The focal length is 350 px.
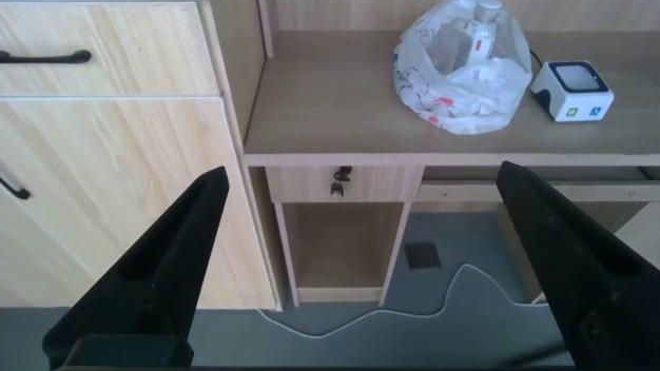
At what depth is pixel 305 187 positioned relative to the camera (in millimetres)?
602

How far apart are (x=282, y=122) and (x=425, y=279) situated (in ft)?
2.38

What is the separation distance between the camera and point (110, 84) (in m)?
0.45

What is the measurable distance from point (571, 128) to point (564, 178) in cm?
9.8

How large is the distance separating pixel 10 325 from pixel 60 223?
0.59 metres

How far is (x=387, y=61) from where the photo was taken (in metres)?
0.71

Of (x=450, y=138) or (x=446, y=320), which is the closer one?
(x=450, y=138)

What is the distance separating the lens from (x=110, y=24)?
1.288 ft

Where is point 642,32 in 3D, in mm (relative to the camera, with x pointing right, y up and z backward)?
(727, 358, -815)

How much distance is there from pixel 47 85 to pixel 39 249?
45.5cm

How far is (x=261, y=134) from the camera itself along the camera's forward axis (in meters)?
0.57

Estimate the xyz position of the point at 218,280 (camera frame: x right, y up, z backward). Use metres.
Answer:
(-0.267, -0.230, -0.818)

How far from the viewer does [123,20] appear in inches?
15.32

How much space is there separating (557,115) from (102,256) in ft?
3.06

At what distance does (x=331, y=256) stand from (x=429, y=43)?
0.62m

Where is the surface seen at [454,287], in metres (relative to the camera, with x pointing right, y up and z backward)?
(0.380, -0.313, -1.049)

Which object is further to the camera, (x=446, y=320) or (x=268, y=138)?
(x=446, y=320)

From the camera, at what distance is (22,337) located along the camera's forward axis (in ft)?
3.08

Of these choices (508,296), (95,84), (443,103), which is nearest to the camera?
(95,84)

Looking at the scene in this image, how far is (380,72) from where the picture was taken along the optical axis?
2.258 ft

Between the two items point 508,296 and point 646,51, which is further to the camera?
point 508,296

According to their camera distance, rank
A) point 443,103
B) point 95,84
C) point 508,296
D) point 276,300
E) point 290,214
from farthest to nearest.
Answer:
point 508,296 > point 276,300 > point 290,214 > point 443,103 > point 95,84

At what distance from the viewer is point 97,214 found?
635 mm
